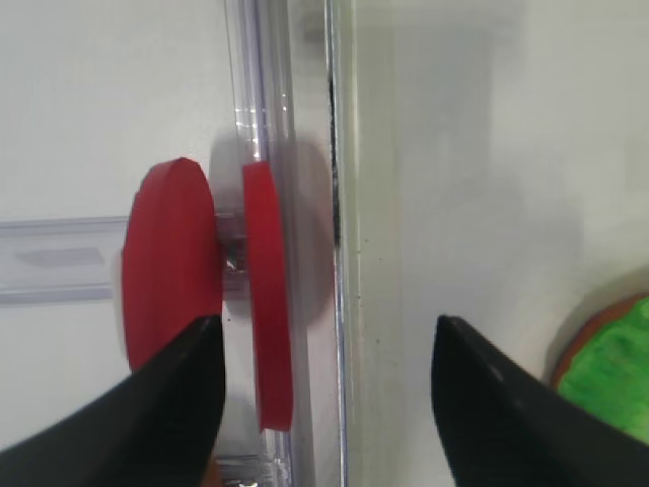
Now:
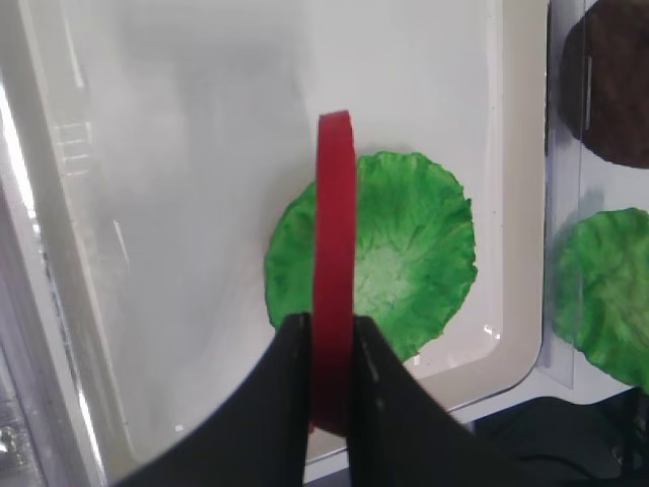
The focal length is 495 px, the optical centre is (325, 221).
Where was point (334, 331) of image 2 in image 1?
moved
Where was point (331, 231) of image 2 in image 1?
moved
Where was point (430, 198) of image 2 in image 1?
out of view
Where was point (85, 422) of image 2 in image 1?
out of view
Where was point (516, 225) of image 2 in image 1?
out of view
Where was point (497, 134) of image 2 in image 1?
out of view
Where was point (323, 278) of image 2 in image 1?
moved
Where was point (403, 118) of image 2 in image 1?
out of view
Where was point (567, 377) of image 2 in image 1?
out of view
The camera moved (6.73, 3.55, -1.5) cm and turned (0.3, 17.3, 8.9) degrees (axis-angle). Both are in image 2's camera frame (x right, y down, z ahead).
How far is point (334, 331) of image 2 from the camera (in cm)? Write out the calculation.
Match in image 1: it moved, so can't triangulate
Depth by eye ≈ 9.8 cm
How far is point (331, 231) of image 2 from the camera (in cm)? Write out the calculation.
Match in image 1: it moved, so can't triangulate
Depth by eye ≈ 10.0 cm
